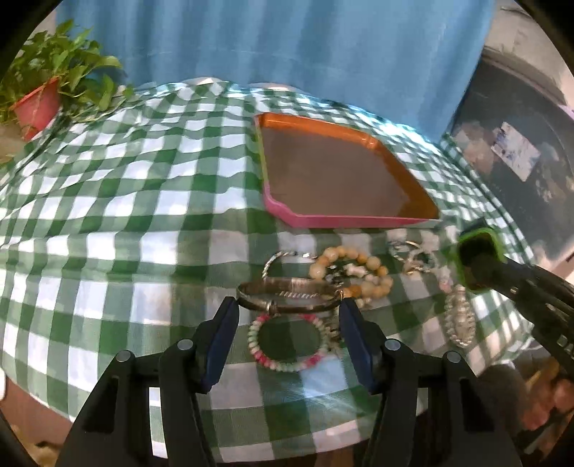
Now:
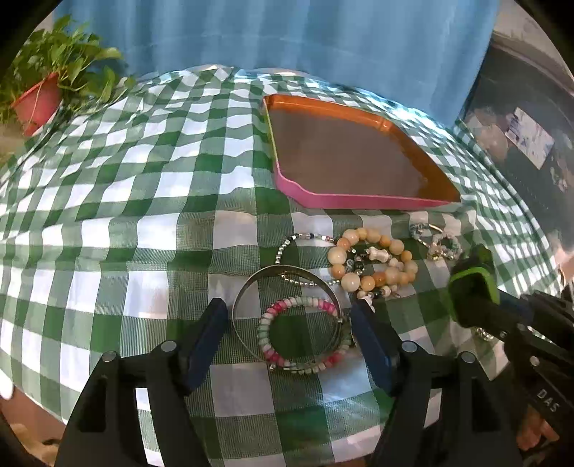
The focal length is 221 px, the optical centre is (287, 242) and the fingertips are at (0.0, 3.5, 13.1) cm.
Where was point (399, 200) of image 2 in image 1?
[378, 219]
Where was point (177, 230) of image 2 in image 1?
[177, 247]
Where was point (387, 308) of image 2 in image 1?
[363, 316]
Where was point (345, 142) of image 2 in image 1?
[331, 161]
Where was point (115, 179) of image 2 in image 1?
[116, 194]
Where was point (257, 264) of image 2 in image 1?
[247, 278]
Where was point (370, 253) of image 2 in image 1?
[348, 270]
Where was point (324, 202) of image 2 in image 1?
[308, 222]
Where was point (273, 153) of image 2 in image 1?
[263, 174]
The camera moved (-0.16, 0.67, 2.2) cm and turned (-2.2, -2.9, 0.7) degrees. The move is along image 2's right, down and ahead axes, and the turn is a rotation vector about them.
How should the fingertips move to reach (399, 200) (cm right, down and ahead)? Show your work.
Same point in image 1: (378, 219)
Lens distortion: too large to triangulate
Estimated depth ~ 19.1 cm
Right of the camera ~ 10.8 cm
Down from the camera ~ -4.1 cm
Offset = (right, down, depth) - fingertips = (10.8, -4.1, 19.1) - (0.0, 3.5, 13.1) = (10.8, -7.6, 6.0) cm
Is that point where the fingertips would close? no
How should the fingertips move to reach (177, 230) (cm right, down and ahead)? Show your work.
Same point in image 1: (177, 247)
Lens distortion: too large to triangulate
Estimated depth ~ 14.4 cm
Right of the camera ~ -7.9 cm
Down from the camera ~ -0.9 cm
Offset = (right, down, depth) - fingertips = (-7.9, -0.9, 14.4) - (0.0, 3.5, 13.1) = (-7.9, -4.4, 1.3) cm
Is that point where the fingertips would close? no
